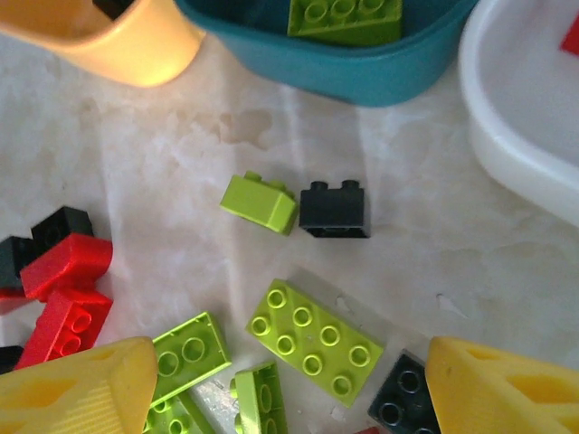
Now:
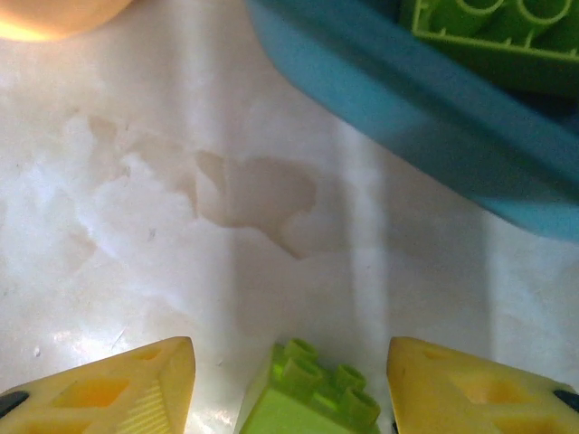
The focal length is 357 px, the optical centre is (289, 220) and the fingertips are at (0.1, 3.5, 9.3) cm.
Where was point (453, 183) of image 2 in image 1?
[328, 93]
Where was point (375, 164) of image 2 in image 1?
[299, 100]
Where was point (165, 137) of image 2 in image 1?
[206, 112]
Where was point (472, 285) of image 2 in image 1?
[353, 146]
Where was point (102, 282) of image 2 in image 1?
[181, 179]
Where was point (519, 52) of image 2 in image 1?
[333, 29]
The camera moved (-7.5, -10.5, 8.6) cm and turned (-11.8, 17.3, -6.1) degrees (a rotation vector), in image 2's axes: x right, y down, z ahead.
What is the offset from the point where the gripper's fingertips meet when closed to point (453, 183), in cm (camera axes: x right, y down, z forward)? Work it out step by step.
Same point in image 1: (328, 93)
Lens distortion: small
Without the rotation = (328, 93) rotated by (11.8, -17.3, 6.1) degrees = (237, 0)
Shift in x = 237 − 453 = -216 px
Pixels from centre = 237 − 289 = -52 px
Depth = (focal length × move right − pixels from centre × move ahead) / shift = (357 × (-7.5) − (-52) × 8.6) / (-216) = (-2677.5 − (-447.2)) / (-216) = -2230.3 / (-216) = 10.3 cm
Right of the camera = (x − centre x) × depth / focal length = (453 − 289) × 10.3 / 357 = 4.7 cm
Down from the camera = (y − centre y) × depth / focal length = (183 − 220) × 10.3 / 357 = -1.1 cm
From the fingertips = (right, down, depth) − fingertips = (4.7, -1.1, 10.3) − (0.1, 3.5, 9.3) = (4.6, -4.6, 1.0) cm
Is that point where the fingertips would close? no
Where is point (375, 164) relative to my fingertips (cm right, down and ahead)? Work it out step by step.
Same point in image 1: (299, 100)
Lens distortion: small
Without the rotation = (299, 100) rotated by (11.8, -17.3, 6.1) degrees = (203, 0)
Shift in x = 203 − 375 = -172 px
Pixels from centre = 203 − 289 = -86 px
Depth = (focal length × move right − pixels from centre × move ahead) / shift = (357 × (-7.5) − (-86) × 8.6) / (-172) = (-2677.5 − (-739.6)) / (-172) = -1937.9 / (-172) = 11.3 cm
Right of the camera = (x − centre x) × depth / focal length = (375 − 289) × 11.3 / 357 = 2.7 cm
Down from the camera = (y − centre y) × depth / focal length = (164 − 220) × 11.3 / 357 = -1.8 cm
From the fingertips = (right, down, depth) − fingertips = (2.7, -1.8, 11.3) − (0.1, 3.5, 9.3) = (2.6, -5.3, 2.0) cm
Is that point where the fingertips would close? no
